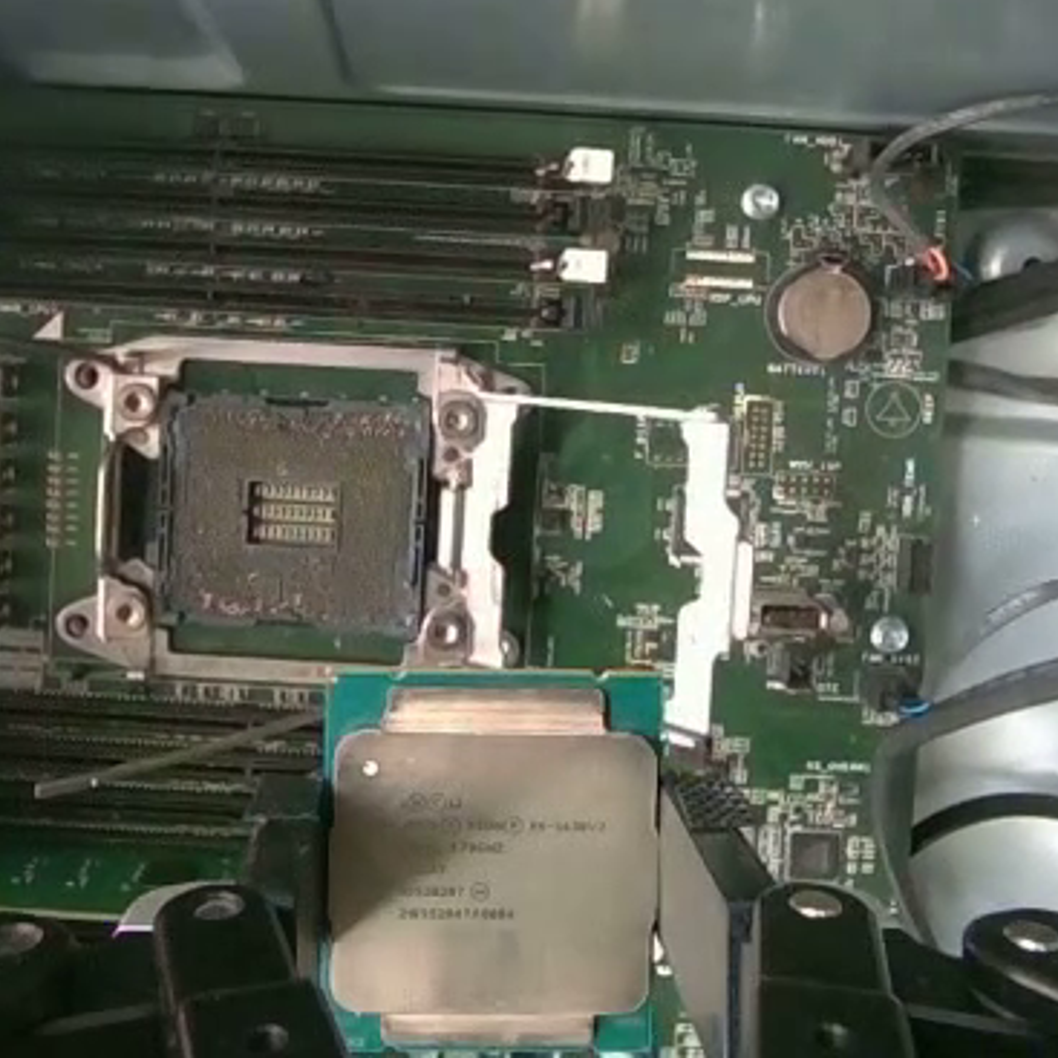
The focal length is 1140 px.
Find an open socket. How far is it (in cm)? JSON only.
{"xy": [292, 517], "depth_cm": 25.2}
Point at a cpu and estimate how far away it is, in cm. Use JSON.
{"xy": [488, 880], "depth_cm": 14.6}
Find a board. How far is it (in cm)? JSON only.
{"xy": [658, 226], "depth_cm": 25.4}
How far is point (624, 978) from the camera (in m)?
0.148
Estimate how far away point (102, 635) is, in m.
0.254
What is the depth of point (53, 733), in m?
0.256
